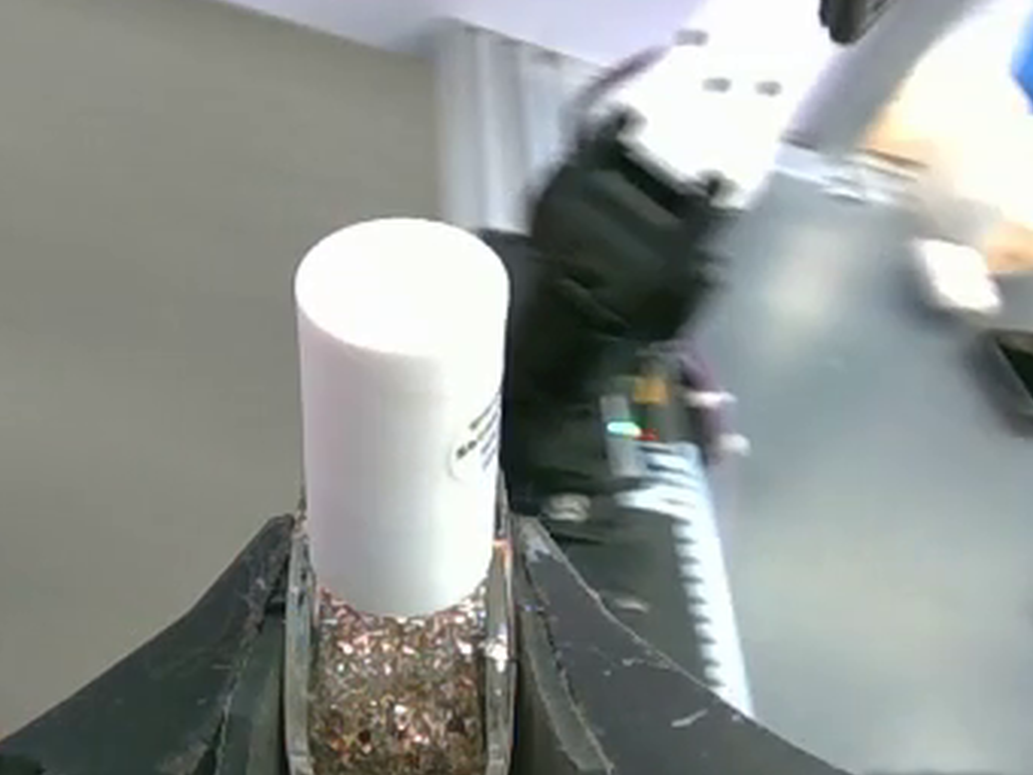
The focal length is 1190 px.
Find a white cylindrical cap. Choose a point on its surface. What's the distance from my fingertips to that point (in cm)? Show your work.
Where the fingertips would meet: at (403, 547), depth ≈ 14.9 cm
White cylindrical cap: at (402, 299), depth ≈ 8.0 cm
Ahead = object depth - fingertip depth = 8.0 - 14.9 = -6.9 cm
Right of the fingertips ≈ 0.0 cm
Down from the fingertips ≈ -2.6 cm
Total distance = √(ahead² + right² + down²) = √((-6.9)² + 0.0² + (-2.6)²) = 7.4 cm
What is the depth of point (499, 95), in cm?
76.9
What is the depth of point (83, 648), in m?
0.433
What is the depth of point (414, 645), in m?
0.095
